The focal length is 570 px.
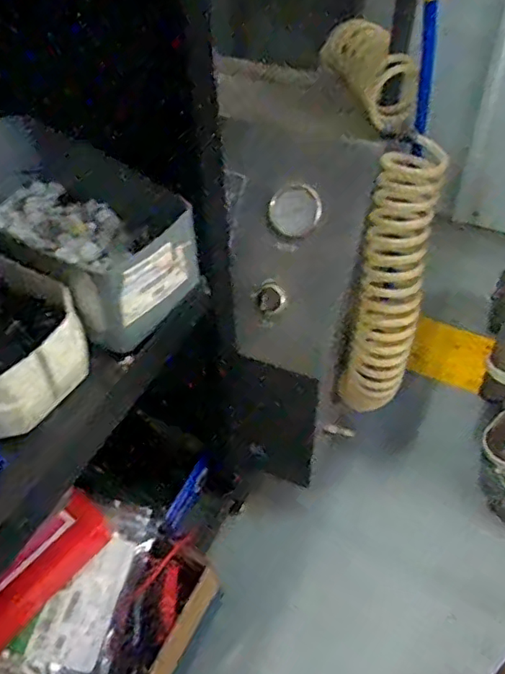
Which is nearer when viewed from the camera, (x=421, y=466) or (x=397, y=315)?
(x=397, y=315)

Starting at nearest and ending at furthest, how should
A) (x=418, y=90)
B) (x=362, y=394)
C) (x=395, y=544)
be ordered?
(x=418, y=90) → (x=362, y=394) → (x=395, y=544)

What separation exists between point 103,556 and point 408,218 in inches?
19.47

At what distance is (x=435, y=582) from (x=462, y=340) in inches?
18.28

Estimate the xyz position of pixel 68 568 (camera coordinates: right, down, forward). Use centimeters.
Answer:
(-19.5, 24.6, 62.6)

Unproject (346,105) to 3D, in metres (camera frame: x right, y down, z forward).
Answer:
(0.101, -0.248, 0.596)

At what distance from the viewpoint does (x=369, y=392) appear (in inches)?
27.41

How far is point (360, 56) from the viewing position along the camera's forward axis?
0.554 m

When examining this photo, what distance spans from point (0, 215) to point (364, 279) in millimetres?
367

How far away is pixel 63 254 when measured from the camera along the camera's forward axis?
1.502 ft

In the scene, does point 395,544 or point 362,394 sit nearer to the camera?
point 362,394

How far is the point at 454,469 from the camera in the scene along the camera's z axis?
2.717 feet

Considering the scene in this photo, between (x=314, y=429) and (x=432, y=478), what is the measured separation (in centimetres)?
21.5

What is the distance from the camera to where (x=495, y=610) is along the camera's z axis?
752 millimetres

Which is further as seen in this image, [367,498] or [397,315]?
[367,498]

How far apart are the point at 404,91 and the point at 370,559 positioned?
588 millimetres

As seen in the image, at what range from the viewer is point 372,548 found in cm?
77.9

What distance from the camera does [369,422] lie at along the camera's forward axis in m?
0.835

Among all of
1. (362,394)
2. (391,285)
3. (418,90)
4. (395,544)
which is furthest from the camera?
(395,544)

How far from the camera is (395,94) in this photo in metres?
0.556

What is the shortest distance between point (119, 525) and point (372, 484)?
1.172 feet

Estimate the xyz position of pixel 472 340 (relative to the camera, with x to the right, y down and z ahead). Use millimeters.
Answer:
(417, 7, 1058)

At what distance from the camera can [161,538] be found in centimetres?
66.5
